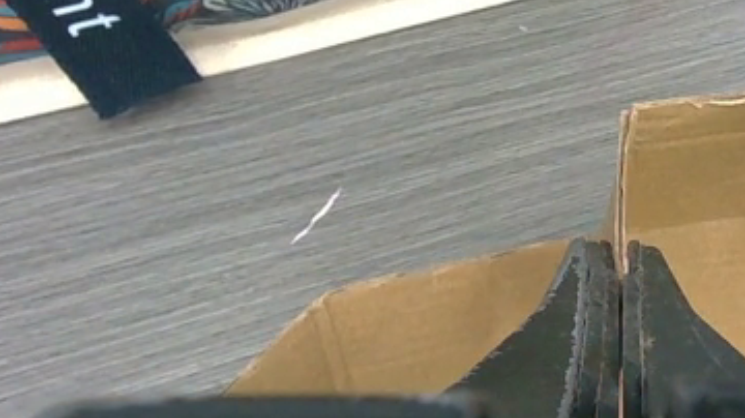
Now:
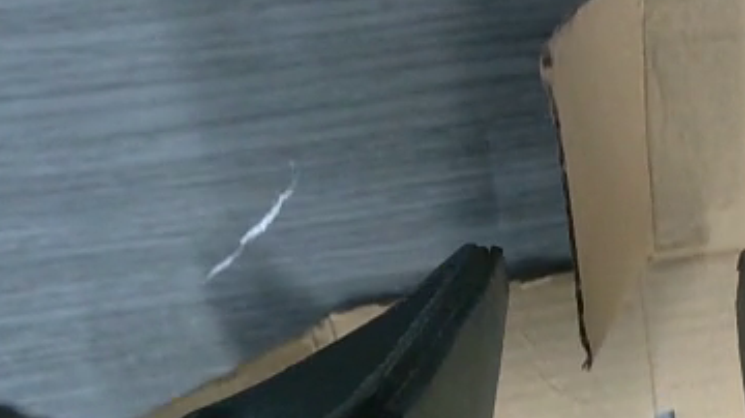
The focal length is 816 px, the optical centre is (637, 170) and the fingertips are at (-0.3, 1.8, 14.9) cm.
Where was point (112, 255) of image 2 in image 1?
[246, 236]
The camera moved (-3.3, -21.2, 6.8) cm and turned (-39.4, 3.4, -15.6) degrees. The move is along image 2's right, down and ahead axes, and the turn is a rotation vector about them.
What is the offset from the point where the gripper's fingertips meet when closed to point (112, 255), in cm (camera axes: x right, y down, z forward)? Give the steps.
Match in image 1: (246, 236)
Lens distortion: small
Without the rotation = (246, 236) rotated by (39.4, -3.4, 15.6) degrees = (152, -570)
Disparity in y = -570 - 255 = -825 px
Pixels from centre = -570 - 170 = -740 px
Depth = (focal length · move down - pixels from centre · move ahead) / disparity = (816 · (-21.2) - (-740) · 6.8) / (-825) = (-17299.2 - (-5032)) / (-825) = -12267.2 / (-825) = 14.9 cm
Right of the camera = (x - centre x) · depth / focal length = (112 - 637) · 14.9 / 816 = -9.6 cm
Down from the camera = (y - centre y) · depth / focal length = (255 - 170) · 14.9 / 816 = 1.6 cm
From the fingertips = (right, down, depth) - fingertips = (-9.6, 1.6, 14.9) - (-0.3, 1.8, 14.9) = (-9.3, -0.2, 0.0) cm
Between the fingers? no
